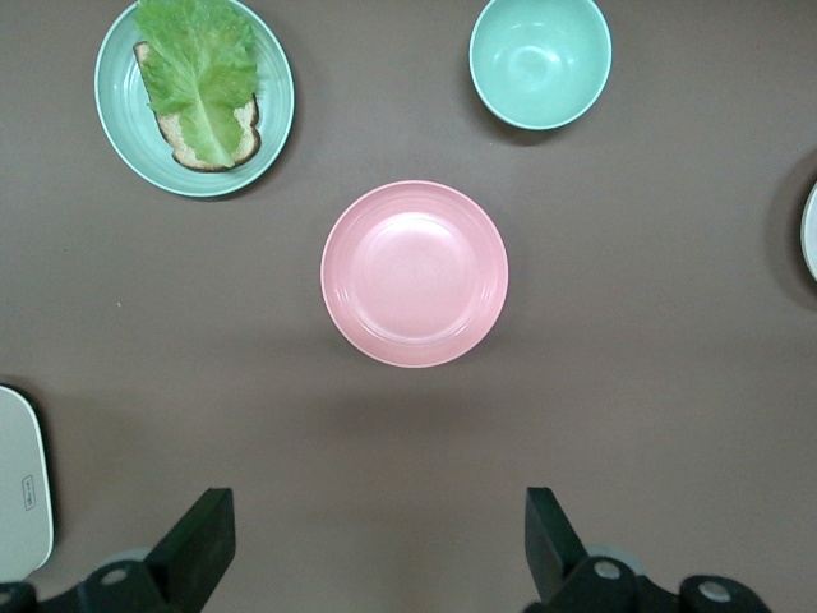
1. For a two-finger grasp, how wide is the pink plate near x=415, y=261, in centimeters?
approximately 19.3 cm
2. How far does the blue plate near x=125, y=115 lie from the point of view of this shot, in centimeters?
approximately 50.3 cm
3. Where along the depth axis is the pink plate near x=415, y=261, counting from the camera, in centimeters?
approximately 53.4 cm
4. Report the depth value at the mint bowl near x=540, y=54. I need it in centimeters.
approximately 49.5 cm
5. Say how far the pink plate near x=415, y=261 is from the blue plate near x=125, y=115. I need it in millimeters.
approximately 333 mm
